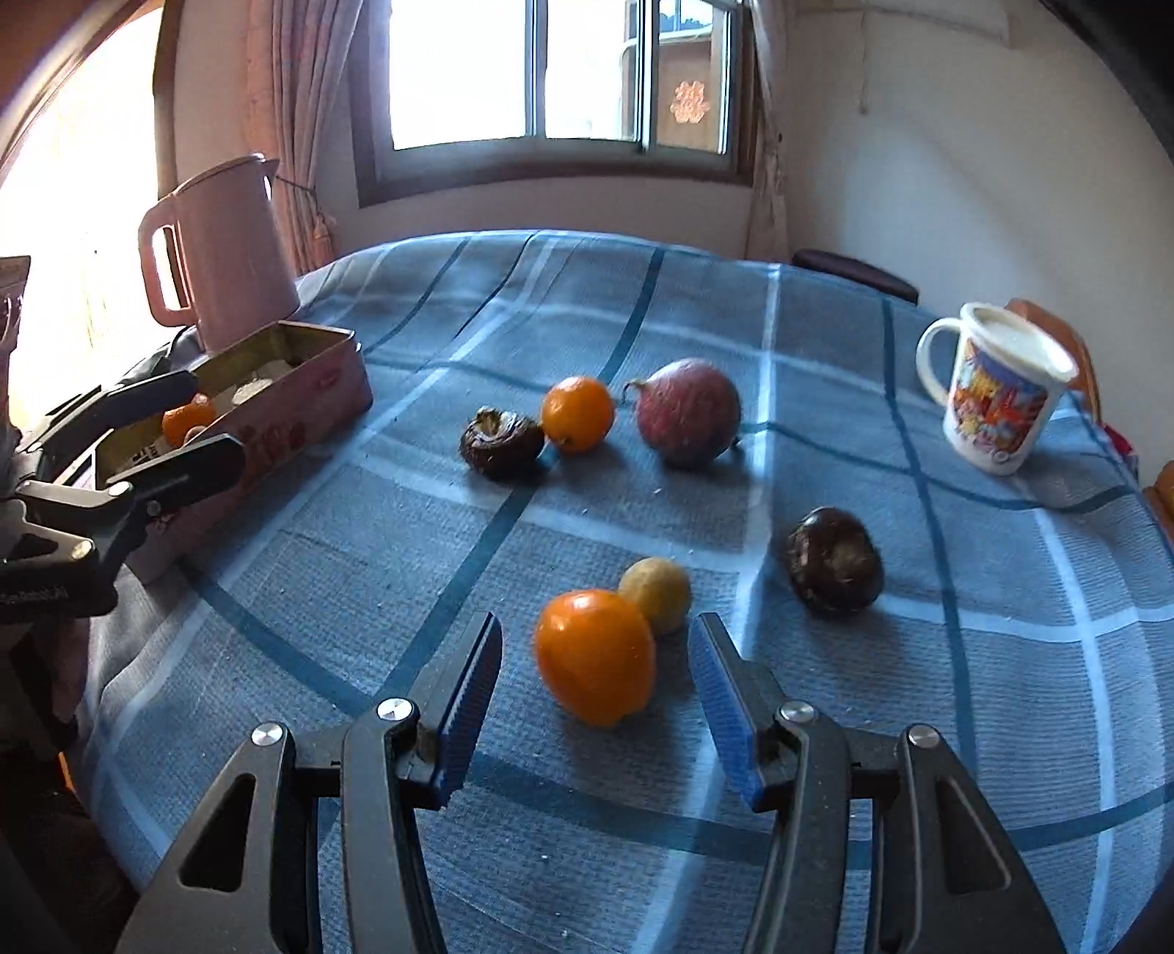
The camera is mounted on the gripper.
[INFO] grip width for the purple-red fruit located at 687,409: 4.8 centimetres
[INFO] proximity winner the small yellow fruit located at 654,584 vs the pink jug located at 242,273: The small yellow fruit
